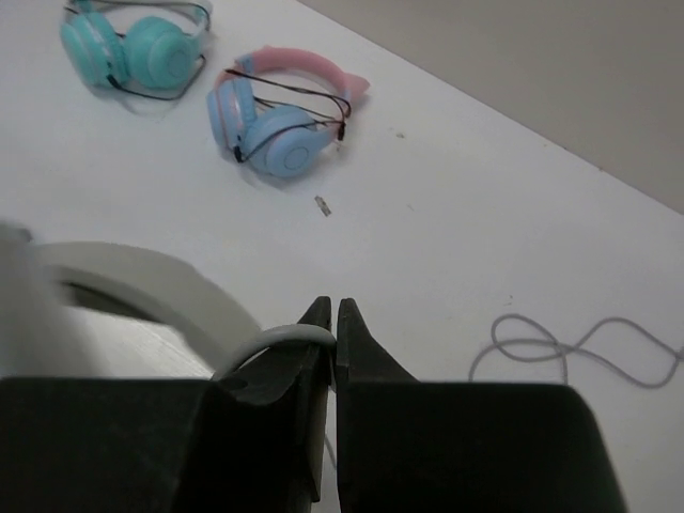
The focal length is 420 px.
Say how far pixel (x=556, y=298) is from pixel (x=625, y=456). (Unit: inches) Taking depth into account, pixel (x=556, y=298) and pixel (x=625, y=456) are 7.4in apart.
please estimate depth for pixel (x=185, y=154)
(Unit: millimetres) The distance from the camera to pixel (x=185, y=154) is 523mm.
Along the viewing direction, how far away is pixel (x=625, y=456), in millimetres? Pixel (x=625, y=456) appears at a camera distance of 458mm.
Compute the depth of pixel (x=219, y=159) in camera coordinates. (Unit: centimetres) Seen from the camera, pixel (x=219, y=159) lies at a depth of 52.8cm.
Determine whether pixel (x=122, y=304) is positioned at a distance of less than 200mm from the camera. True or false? True.
